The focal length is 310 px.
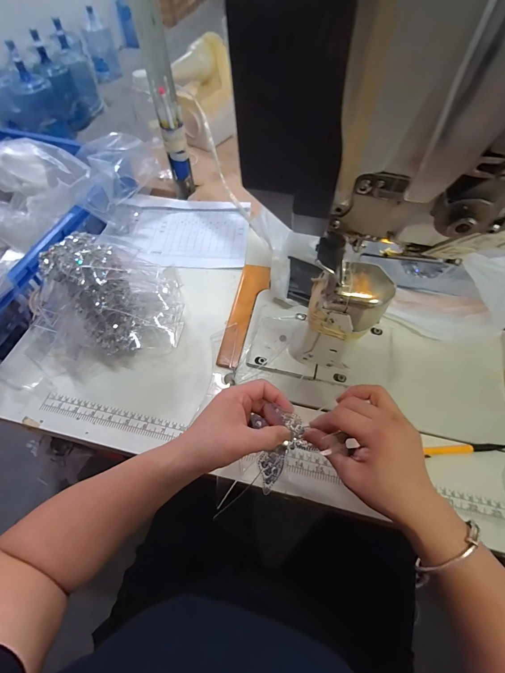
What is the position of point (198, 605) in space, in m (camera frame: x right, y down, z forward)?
(-0.048, 0.239, 0.277)

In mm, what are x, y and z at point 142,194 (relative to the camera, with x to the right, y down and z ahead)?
(-230, -296, 652)

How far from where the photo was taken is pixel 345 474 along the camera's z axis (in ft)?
0.900

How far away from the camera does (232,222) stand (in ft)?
2.119

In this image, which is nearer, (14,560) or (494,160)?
(494,160)

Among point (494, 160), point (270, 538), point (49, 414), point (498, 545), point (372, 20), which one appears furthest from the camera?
point (270, 538)

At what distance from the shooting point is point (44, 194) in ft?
1.864

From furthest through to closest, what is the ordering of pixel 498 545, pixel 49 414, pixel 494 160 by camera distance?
pixel 49 414
pixel 498 545
pixel 494 160

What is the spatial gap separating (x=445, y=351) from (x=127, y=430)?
0.472 m

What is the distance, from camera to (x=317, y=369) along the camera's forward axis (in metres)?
0.442

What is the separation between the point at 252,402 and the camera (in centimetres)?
32.5

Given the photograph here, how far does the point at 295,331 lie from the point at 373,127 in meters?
0.337

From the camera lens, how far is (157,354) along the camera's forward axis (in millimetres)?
480

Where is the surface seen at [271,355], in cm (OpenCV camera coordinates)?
(2.8, 2.8, 45.4)

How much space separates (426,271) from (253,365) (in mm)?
349

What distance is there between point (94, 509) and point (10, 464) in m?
1.119

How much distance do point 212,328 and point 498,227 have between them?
0.385m

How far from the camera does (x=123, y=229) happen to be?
0.623m

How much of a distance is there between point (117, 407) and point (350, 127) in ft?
1.369

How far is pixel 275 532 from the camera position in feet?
1.775

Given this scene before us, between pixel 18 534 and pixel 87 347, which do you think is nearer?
pixel 18 534

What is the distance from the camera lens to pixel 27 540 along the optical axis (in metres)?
0.286

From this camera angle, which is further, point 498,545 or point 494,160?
point 498,545
